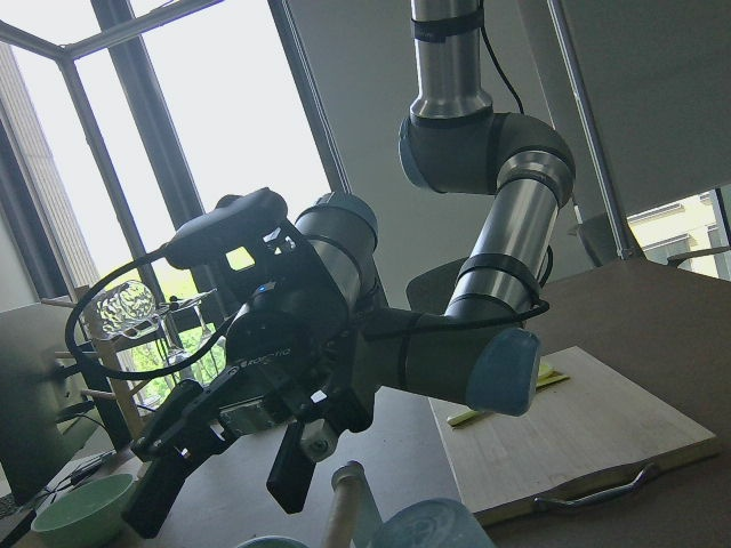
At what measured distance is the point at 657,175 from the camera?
2.434m

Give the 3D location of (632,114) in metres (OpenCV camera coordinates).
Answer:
(1.206, -0.736, 2.404)

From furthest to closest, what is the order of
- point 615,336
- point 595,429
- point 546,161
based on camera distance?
point 615,336 → point 546,161 → point 595,429

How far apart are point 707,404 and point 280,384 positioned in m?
0.498

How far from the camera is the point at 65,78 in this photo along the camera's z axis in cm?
138.8

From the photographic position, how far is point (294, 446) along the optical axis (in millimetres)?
247

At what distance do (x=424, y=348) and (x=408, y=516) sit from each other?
6.64 inches

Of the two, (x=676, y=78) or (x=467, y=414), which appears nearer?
(x=467, y=414)

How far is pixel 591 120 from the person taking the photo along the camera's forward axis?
1.236 metres

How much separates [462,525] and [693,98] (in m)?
2.708

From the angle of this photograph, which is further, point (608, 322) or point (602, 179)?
point (602, 179)

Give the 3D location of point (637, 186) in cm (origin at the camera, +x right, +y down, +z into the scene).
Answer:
(125.6, -41.8, 245.3)

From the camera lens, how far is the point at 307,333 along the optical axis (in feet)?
1.030

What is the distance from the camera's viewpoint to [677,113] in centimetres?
237.8

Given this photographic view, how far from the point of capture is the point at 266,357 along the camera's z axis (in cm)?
30.6

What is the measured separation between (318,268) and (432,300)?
157.1 cm

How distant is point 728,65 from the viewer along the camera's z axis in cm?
231.8

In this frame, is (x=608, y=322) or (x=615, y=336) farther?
(x=608, y=322)

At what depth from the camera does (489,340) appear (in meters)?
0.408

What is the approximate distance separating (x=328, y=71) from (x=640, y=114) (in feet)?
4.800

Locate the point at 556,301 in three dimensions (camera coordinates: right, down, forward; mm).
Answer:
(399, 52, 1112)

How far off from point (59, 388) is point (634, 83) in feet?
8.192

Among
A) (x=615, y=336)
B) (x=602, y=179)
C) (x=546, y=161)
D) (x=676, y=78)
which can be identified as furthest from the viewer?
(x=676, y=78)
